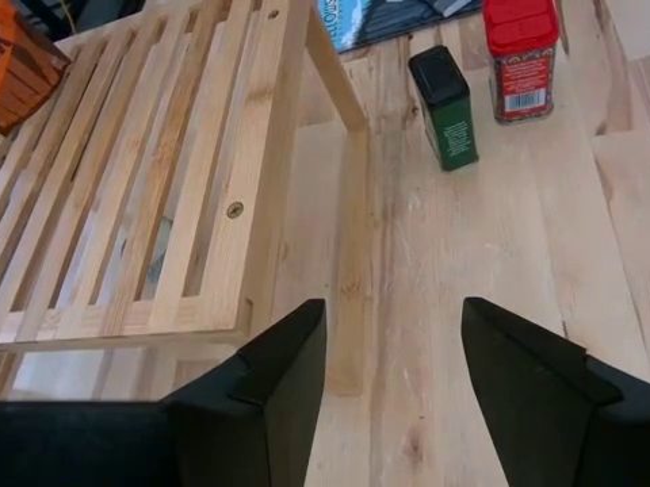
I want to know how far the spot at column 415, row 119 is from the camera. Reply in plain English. Relative to the camera, the spot at column 415, row 119 sits at a depth of 43.0 cm.
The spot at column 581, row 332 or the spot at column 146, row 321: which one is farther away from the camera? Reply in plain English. Comparing the spot at column 146, row 321 and the spot at column 581, row 332, the more distant object is the spot at column 581, row 332.
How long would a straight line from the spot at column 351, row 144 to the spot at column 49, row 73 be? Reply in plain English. The actual distance between the spot at column 351, row 144 and the spot at column 49, row 73 is close to 25.6 cm.
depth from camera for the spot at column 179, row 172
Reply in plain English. Along the camera's viewing axis, the spot at column 179, row 172 is 25.5 cm out.
